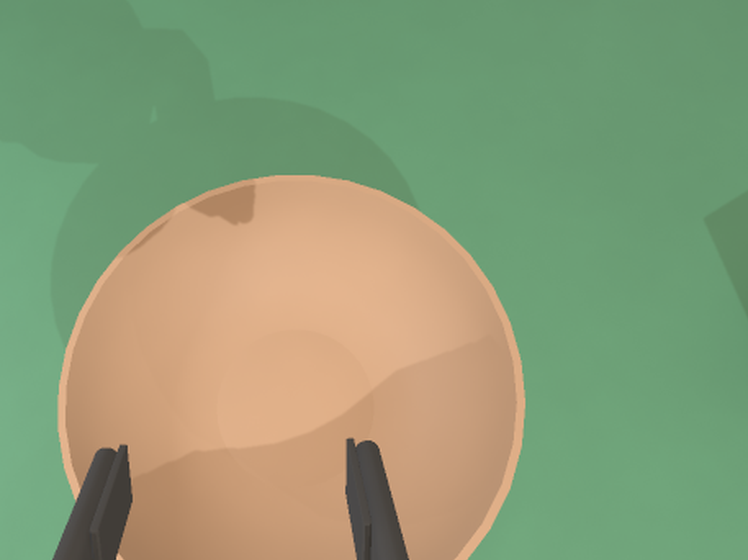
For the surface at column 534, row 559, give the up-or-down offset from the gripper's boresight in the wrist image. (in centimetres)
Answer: 9.8cm down in the wrist view.
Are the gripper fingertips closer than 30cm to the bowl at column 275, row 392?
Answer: yes
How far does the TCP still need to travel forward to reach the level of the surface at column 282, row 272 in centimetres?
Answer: It's 15.6cm.
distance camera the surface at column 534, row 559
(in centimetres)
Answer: Its depth is about 27.7cm.
